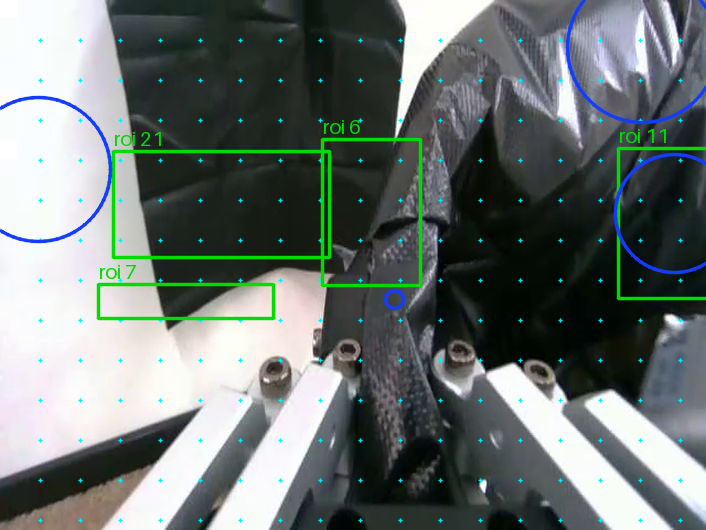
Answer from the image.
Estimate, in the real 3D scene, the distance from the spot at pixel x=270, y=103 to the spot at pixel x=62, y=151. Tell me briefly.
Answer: The distance is about 20.5 centimeters.
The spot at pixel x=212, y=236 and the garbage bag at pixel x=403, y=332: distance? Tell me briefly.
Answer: approx 36.4 centimeters
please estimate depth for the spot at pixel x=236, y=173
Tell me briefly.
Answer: 40.5 centimeters.
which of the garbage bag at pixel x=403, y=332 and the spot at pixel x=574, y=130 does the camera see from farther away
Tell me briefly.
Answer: The spot at pixel x=574, y=130 is more distant.
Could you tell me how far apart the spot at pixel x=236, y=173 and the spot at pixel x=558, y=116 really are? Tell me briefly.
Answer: The distance is about 35.0 centimeters.
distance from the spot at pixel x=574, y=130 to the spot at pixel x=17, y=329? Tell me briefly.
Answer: 51.1 centimeters or so.
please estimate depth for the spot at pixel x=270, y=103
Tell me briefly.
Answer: Maybe 39.3 centimeters.
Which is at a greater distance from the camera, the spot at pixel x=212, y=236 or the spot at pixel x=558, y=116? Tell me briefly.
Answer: The spot at pixel x=212, y=236, it's more distant.
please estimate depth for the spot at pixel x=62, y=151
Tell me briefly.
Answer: Estimated at 34.2 centimeters.
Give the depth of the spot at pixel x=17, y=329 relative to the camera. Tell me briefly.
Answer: 37.5 centimeters or so.
